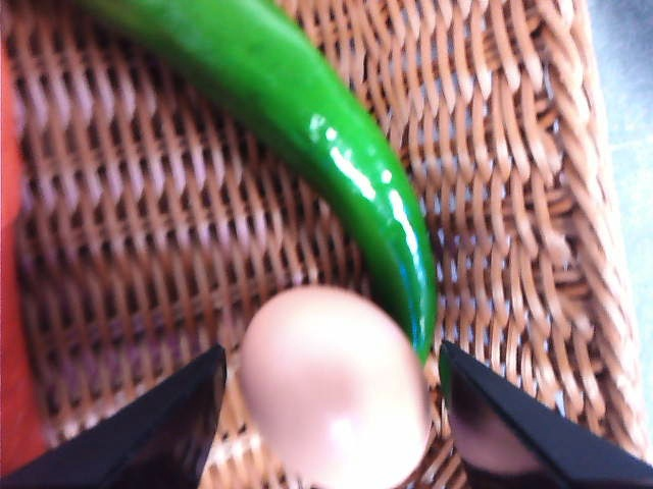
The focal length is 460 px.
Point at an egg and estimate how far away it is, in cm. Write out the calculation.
Position in the image: (334, 384)
Edge pixels: (242, 387), (427, 387)
Span in the image = 427 - 242 = 185 px
Physical span ≈ 4.5 cm
Depth = focal length × physical span / span in the image = 460 × 4.5 / 185 = 11.2 cm
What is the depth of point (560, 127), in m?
0.113
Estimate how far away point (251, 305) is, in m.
0.136
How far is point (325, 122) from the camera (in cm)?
11.0
